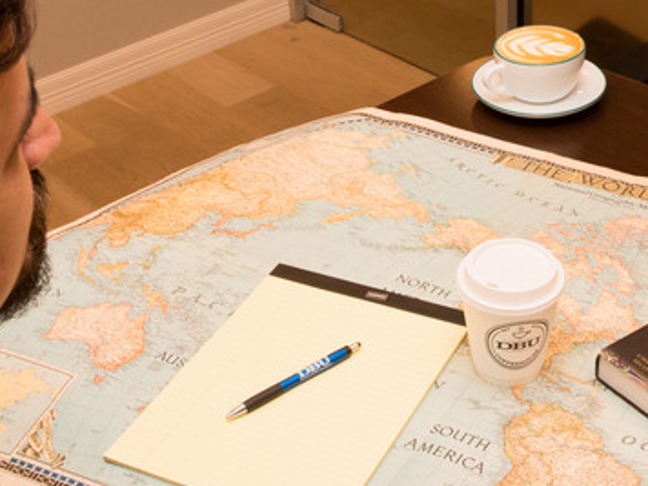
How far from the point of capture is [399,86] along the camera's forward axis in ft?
10.6

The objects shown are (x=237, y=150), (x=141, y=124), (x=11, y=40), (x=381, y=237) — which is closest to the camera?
(x=11, y=40)

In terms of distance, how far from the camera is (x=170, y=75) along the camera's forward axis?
343 cm

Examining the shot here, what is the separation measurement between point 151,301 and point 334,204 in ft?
0.81

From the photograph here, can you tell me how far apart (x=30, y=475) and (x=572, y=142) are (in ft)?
2.49

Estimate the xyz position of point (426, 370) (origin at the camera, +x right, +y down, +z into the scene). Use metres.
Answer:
(0.10, 0.12, 1.07)

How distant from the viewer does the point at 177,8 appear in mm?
3410

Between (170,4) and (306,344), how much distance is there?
2.45m

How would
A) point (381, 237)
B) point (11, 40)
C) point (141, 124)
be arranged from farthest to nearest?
point (141, 124) > point (381, 237) > point (11, 40)

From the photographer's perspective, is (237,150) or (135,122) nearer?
(237,150)

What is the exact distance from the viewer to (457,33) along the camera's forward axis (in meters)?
3.18

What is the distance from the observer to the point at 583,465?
0.97 meters

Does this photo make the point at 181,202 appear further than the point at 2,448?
Yes

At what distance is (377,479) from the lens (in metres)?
0.98

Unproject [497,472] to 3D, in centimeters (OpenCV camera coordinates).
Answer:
(15, 19, 97)

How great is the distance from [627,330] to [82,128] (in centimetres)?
235

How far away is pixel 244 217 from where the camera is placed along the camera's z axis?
1.32 m

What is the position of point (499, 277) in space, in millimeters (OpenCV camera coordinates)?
(158, 31, 1007)

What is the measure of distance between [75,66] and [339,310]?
229 centimetres

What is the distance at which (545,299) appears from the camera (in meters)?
0.99

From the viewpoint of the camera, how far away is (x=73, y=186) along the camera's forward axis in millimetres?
2939

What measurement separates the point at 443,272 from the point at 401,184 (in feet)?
0.57

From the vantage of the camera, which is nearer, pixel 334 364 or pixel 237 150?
pixel 334 364
